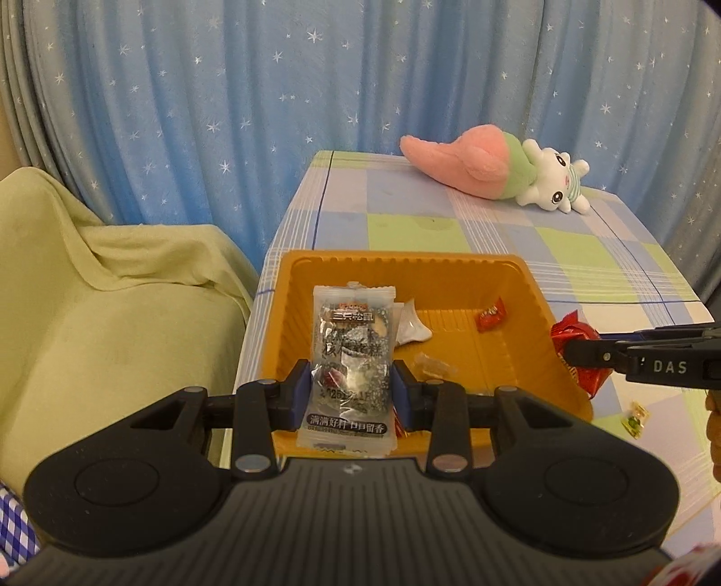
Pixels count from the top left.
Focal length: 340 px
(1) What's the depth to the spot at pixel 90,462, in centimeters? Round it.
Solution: 5cm.
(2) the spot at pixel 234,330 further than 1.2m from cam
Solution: No.
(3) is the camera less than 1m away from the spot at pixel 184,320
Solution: Yes.
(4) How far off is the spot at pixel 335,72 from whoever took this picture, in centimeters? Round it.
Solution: 63cm.
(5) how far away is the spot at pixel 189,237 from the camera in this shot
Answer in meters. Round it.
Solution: 0.79m.
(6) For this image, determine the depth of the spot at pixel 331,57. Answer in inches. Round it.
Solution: 24in.
